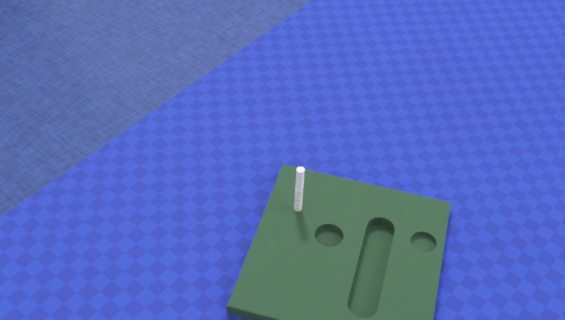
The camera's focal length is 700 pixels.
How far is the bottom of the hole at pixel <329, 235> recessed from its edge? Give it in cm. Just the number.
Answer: 0.5
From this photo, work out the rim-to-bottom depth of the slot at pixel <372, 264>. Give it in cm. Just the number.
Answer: 0.8
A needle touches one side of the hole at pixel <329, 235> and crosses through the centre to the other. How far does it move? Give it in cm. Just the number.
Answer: 2.0
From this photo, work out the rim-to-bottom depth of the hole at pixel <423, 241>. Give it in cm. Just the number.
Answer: 0.4
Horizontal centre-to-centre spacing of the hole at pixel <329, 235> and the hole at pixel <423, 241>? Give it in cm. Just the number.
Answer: 6.4
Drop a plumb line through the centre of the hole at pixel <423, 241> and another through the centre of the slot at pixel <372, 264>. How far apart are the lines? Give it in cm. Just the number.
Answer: 4.2
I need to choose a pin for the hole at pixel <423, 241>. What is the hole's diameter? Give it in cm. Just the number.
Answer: 1.8
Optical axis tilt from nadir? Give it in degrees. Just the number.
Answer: 44
